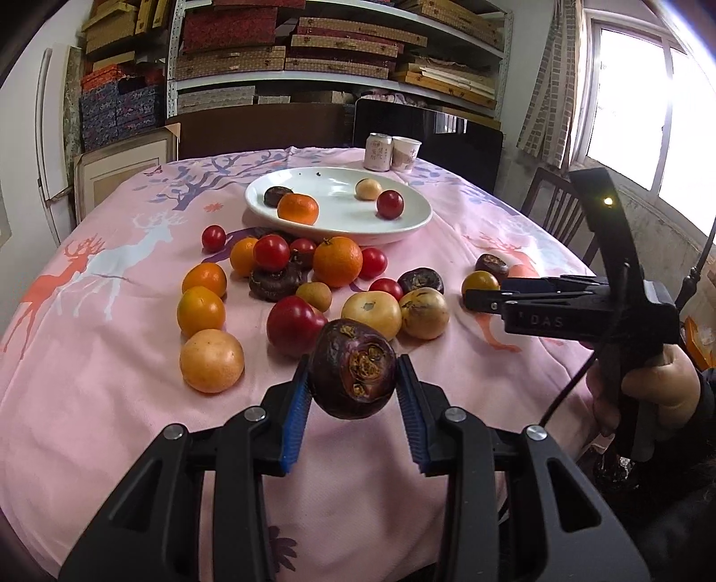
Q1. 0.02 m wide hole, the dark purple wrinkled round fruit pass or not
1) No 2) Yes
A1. 1

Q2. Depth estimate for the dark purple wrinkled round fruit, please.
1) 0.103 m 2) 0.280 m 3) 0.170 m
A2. 1

